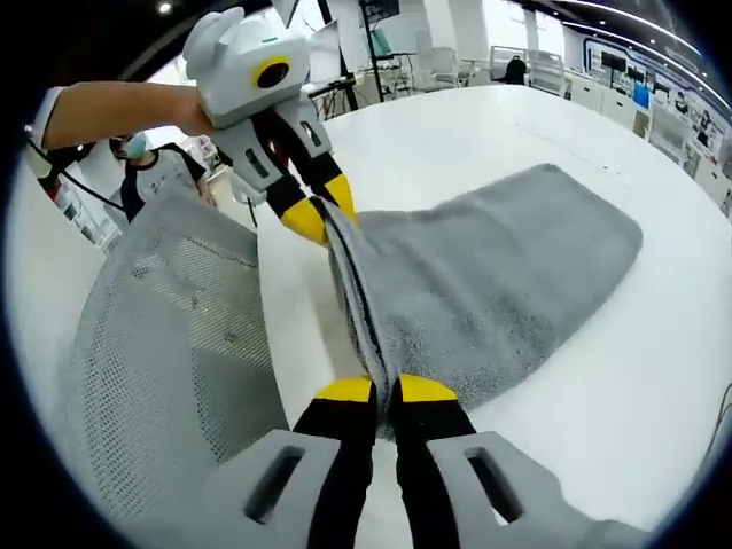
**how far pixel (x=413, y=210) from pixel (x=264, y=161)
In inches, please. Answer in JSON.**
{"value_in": 7.3}

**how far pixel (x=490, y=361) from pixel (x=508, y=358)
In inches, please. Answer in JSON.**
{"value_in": 0.6}

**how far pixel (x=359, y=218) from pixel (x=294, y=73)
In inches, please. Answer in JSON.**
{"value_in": 6.6}

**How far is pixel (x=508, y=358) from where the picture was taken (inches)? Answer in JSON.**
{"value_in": 5.6}

